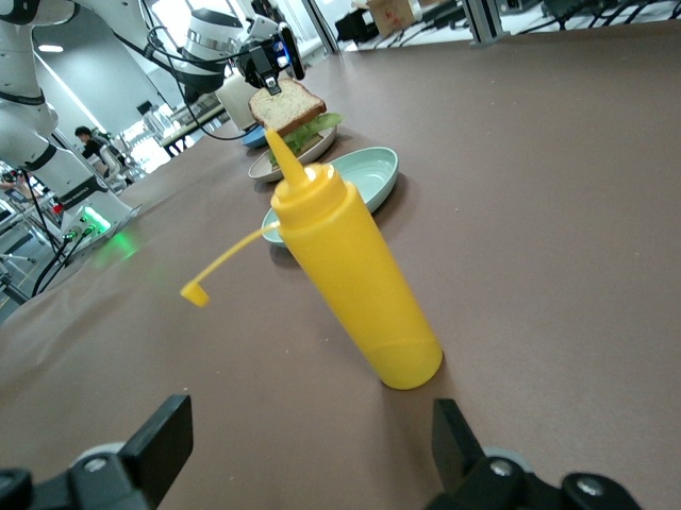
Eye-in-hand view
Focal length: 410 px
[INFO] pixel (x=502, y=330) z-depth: 27 cm
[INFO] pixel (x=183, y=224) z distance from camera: 86 cm
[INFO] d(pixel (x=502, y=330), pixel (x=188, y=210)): 81 cm
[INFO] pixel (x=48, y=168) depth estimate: 108 cm
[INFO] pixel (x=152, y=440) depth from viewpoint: 12 cm
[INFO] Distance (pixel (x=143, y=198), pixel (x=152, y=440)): 139 cm
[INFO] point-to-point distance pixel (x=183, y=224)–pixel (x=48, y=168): 53 cm
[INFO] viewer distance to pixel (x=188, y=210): 92 cm
